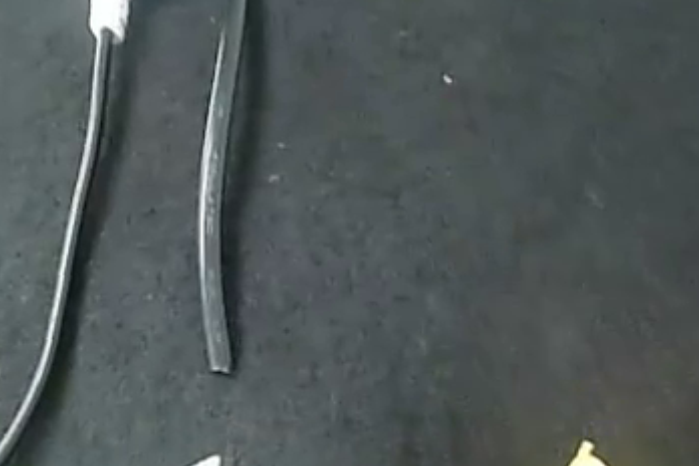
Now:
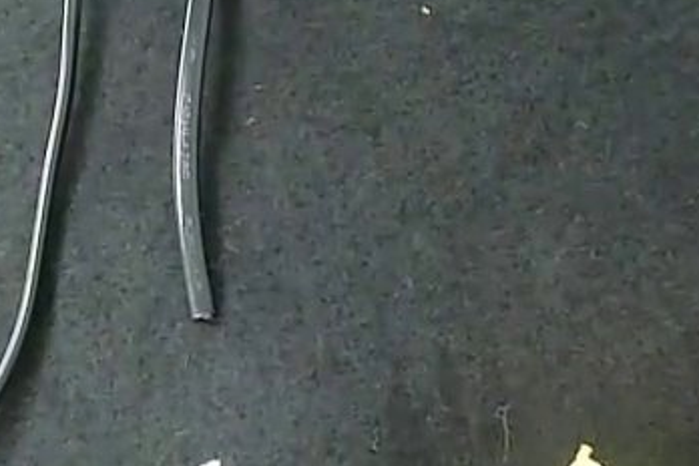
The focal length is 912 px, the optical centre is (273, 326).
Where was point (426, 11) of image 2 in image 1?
[448, 80]
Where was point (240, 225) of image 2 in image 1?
[260, 280]
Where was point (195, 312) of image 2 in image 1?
[214, 364]
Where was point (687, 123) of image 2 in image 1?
[695, 202]
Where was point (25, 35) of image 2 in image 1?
[55, 83]
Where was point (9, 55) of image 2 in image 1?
[38, 102]
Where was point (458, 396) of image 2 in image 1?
[468, 458]
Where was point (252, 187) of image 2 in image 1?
[272, 244]
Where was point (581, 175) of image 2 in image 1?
[591, 248]
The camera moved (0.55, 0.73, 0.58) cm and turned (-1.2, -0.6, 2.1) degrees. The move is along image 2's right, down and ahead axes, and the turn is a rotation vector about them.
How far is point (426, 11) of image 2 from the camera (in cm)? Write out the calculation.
Same point in image 1: (448, 80)
Lens distortion: small
Corrected for the turn = (448, 80) rotated by (1.2, 0.6, -2.1) degrees = (449, 52)
Shift in y = 52 - 11 = 41 px
Pixels from centre = 52 - 326 = -274 px
Depth = (focal length × move down - pixels from centre × move ahead) / shift = (912 × 0.73 - (-274) × 0.58) / 41 = (665.76 - (-158.92)) / 41 = 824.68 / 41 = 20.1 cm
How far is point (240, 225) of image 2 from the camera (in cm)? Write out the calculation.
Same point in image 1: (260, 280)
Lens distortion: small
Corrected for the turn = (260, 280) rotated by (1.2, 0.6, -2.1) degrees = (268, 261)
Shift in y = 261 - 225 = 36 px
Pixels from centre = 261 - 326 = -65 px
Depth = (focal length × move down - pixels from centre × move ahead) / shift = (912 × 0.73 - (-65) × 0.58) / 36 = (665.76 - (-37.7)) / 36 = 703.46 / 36 = 19.5 cm
